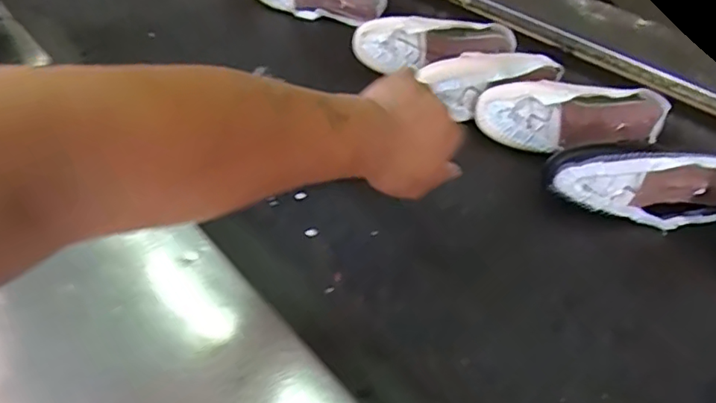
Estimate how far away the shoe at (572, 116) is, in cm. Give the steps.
Edge pixels: (473, 116), (666, 116)
Actual span across the line of sight ≈ 23.2 cm
Apparent span = 666 - 473 = 193 px
Focal length ≈ 540 px
Distance from the camera = focal length · actual span / apparent span = 540 · 23.2 / 193 = 64.9 cm
